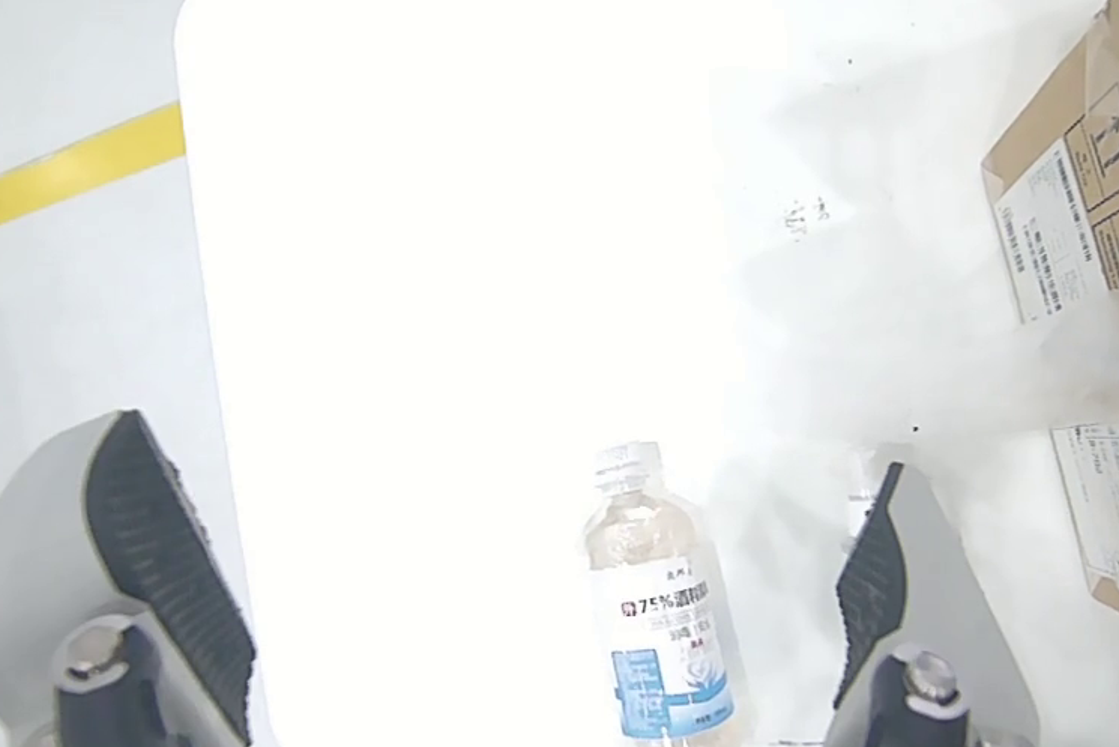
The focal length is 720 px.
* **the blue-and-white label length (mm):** 90
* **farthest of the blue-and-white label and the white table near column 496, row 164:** white table
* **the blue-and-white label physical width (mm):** 57
